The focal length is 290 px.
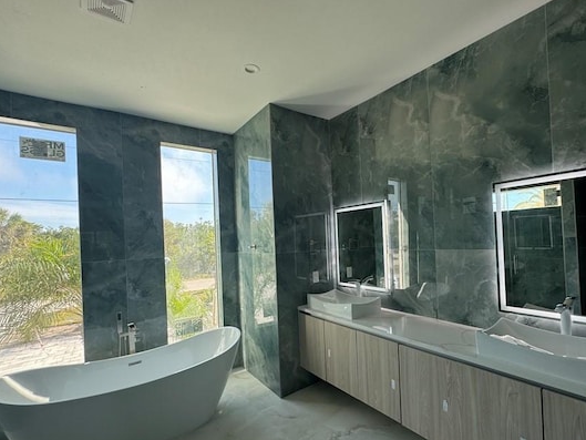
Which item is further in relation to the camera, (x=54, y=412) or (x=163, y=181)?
(x=163, y=181)

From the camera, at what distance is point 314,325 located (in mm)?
2825

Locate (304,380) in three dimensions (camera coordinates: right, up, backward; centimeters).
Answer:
(13, -174, -302)

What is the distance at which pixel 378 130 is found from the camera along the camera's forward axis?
2845 millimetres

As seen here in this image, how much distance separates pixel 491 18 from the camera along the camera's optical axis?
6.03 ft

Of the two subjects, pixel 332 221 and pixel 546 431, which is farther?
pixel 332 221

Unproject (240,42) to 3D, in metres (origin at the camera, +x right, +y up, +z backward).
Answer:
(-0.34, 1.20, -2.09)

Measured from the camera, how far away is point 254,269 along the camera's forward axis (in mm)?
3408

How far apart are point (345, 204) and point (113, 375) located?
2.82 m

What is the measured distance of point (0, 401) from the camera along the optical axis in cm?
195

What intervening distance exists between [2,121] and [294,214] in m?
2.69

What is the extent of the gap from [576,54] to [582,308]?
1444 mm

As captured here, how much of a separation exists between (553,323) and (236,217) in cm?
329

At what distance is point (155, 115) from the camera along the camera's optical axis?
3327mm

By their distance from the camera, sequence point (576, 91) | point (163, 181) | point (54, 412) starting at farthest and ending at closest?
1. point (163, 181)
2. point (54, 412)
3. point (576, 91)

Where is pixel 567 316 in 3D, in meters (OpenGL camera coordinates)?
(1.56, -0.55, -1.49)

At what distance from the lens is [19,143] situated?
2847mm

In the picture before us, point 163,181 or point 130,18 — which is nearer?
point 130,18

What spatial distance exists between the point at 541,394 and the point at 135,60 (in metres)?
3.23

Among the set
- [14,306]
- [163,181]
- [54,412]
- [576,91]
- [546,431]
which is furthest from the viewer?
[163,181]

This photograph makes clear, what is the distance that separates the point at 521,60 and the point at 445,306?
177cm

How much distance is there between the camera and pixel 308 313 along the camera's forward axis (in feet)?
9.55

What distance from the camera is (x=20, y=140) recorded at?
285 centimetres
